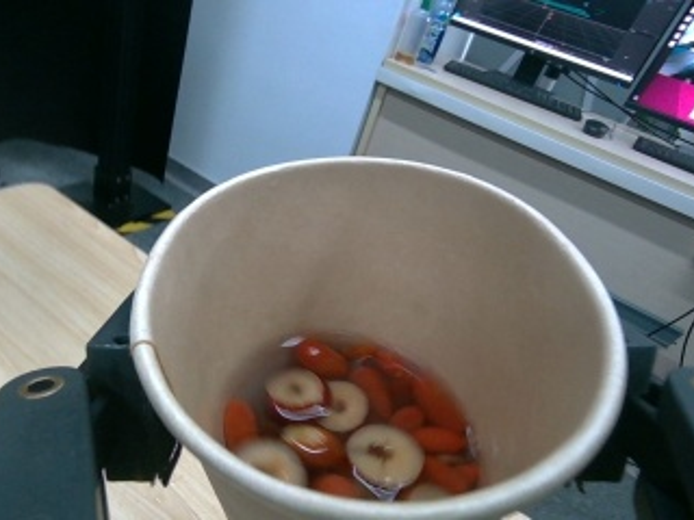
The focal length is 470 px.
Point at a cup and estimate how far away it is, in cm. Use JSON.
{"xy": [456, 271], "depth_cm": 11.1}
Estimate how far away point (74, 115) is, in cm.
159.9
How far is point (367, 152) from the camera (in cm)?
148.6
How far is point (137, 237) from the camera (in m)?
1.58
